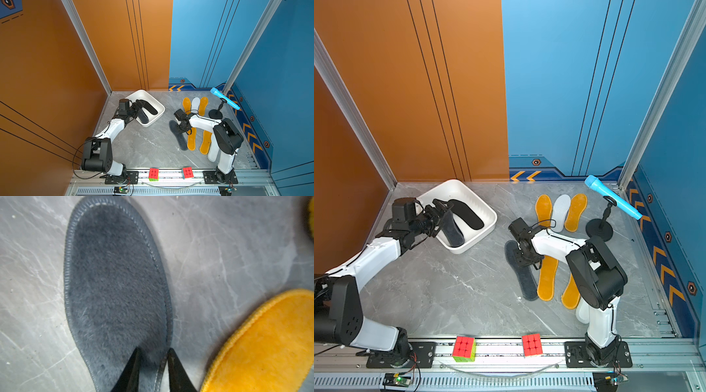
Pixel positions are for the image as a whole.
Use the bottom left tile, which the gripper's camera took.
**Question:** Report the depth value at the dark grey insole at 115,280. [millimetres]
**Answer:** Estimated at 86 millimetres.

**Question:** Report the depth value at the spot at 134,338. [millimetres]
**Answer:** Estimated at 95 millimetres.

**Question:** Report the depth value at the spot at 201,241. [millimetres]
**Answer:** Estimated at 81 millimetres.

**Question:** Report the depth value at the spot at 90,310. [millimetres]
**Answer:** Estimated at 91 millimetres.

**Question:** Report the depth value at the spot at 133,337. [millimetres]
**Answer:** Estimated at 95 millimetres.

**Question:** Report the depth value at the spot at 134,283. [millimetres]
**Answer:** Estimated at 86 millimetres.

